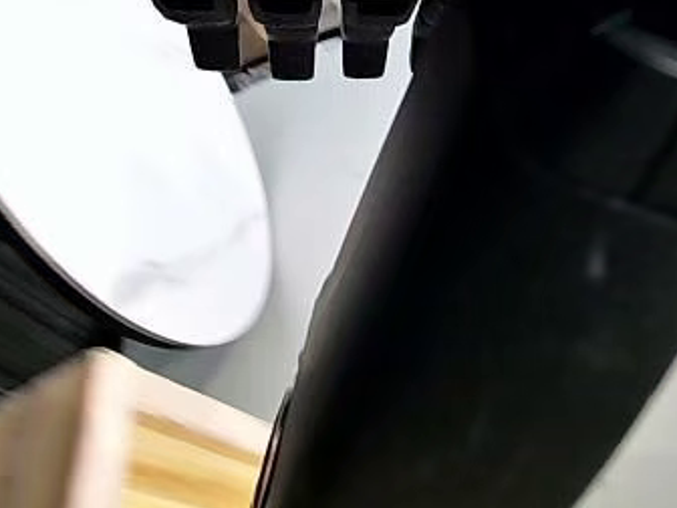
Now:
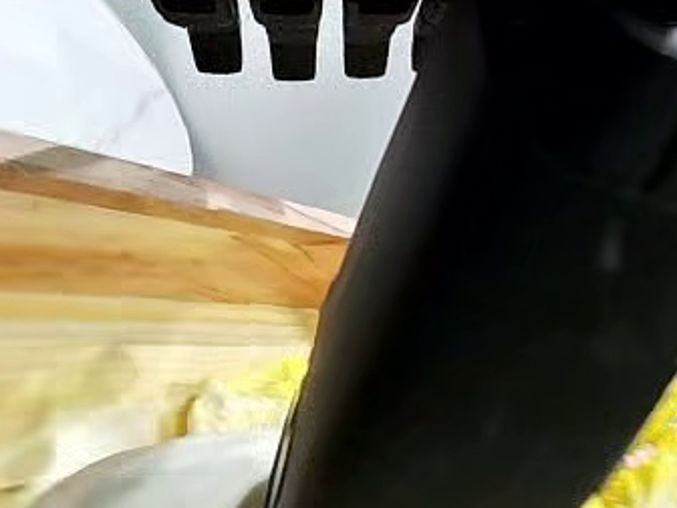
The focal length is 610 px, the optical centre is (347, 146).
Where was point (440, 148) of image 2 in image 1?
on the gripper
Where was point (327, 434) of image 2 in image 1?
on the gripper
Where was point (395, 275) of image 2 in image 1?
on the gripper
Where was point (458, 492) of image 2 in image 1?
on the gripper
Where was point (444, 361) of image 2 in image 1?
on the gripper
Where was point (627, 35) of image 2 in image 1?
on the gripper
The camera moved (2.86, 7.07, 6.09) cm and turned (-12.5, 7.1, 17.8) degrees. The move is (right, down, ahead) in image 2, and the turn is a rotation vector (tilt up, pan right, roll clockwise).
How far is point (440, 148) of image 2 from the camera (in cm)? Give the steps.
In image 1: it moves with the camera, so can't triangulate
Estimated depth ~ 5.3 cm
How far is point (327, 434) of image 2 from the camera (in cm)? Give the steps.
In image 1: it moves with the camera, so can't triangulate
Estimated depth ~ 6.9 cm
